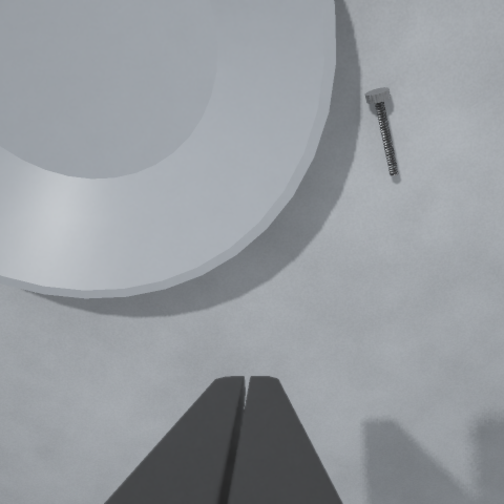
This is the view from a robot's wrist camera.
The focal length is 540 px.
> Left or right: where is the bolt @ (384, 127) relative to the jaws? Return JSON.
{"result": "right"}
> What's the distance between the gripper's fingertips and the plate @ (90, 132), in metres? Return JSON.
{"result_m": 0.106}
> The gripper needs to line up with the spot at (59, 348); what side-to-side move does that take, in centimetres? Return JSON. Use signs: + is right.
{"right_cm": -8.3}
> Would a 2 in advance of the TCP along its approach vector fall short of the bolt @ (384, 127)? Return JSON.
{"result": true}
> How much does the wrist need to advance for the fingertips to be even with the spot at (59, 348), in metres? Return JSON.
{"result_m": 0.094}
